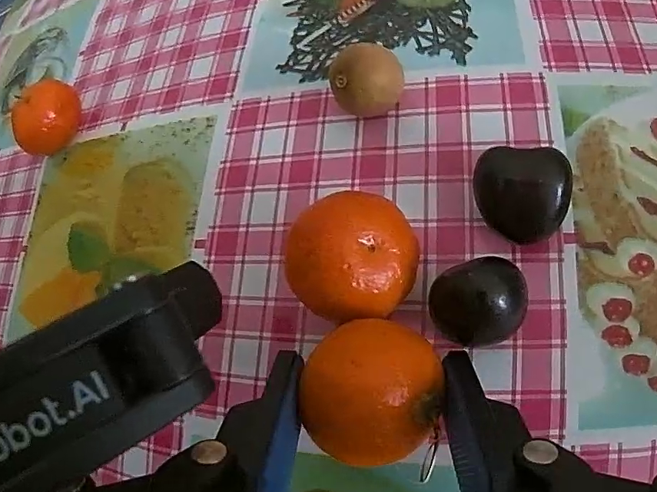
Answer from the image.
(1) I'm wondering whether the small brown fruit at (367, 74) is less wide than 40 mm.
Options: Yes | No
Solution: Yes
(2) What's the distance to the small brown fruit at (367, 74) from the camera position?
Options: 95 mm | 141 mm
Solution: 141 mm
